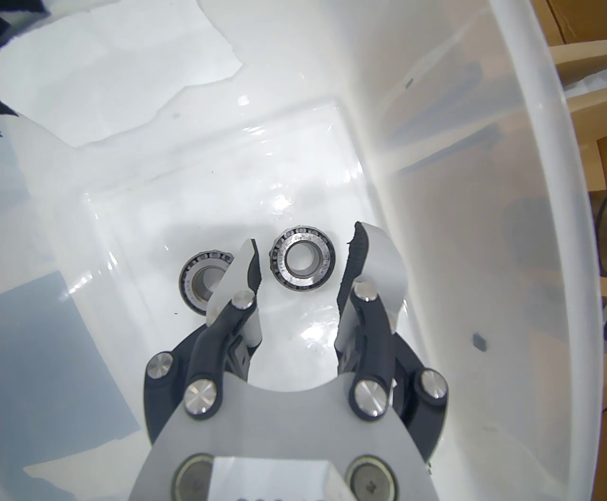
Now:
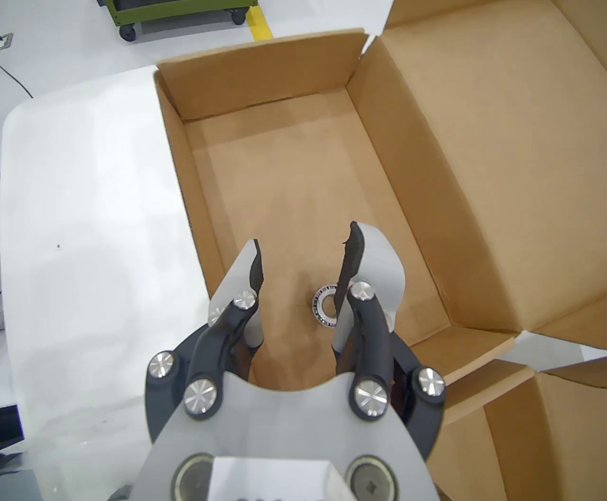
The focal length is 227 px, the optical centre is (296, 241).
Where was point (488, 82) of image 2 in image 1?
out of view
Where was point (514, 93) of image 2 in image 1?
out of view
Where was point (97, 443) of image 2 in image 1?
[155, 203]
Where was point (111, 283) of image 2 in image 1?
out of view
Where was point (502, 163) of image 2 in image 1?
out of view
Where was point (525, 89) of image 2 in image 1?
out of view
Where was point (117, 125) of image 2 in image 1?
out of view
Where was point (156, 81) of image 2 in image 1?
out of view
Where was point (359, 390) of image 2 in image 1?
on the gripper
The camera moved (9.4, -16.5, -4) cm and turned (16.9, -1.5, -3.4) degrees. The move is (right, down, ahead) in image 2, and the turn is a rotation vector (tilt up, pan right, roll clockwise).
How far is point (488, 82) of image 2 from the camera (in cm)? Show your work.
Match in image 1: out of view, so can't triangulate
Depth ≈ 18.7 cm
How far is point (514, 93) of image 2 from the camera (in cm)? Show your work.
Match in image 1: out of view, so can't triangulate
Depth ≈ 18.2 cm
